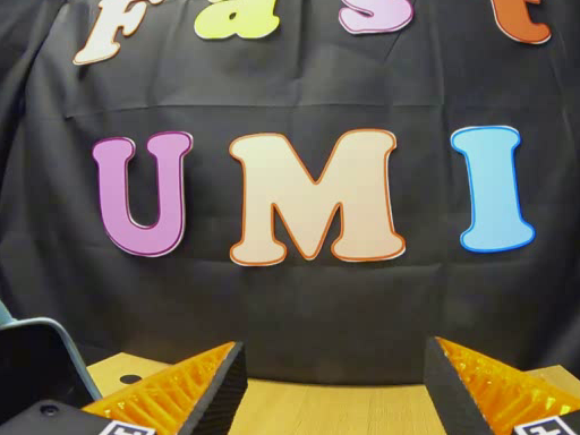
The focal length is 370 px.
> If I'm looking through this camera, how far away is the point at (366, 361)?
0.735 meters
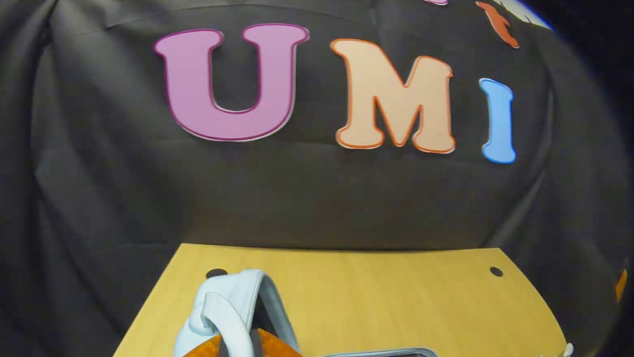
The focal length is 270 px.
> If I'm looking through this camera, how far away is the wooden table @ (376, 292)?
0.542 meters
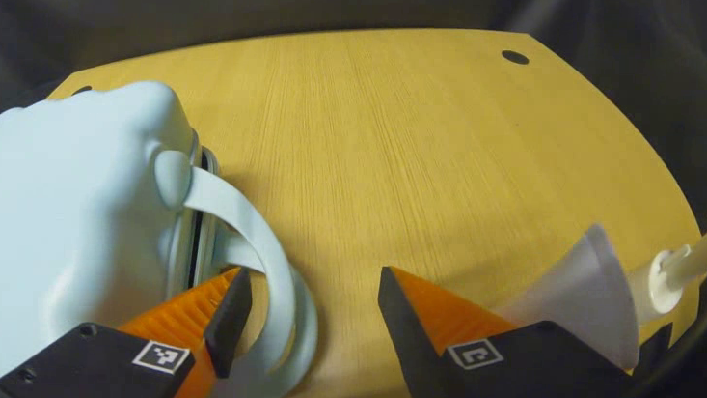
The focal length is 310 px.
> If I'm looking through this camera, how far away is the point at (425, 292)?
0.128 meters
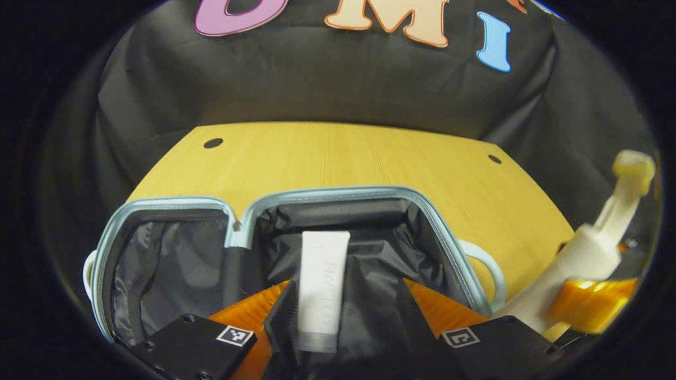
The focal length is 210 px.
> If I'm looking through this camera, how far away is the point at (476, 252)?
0.232 meters
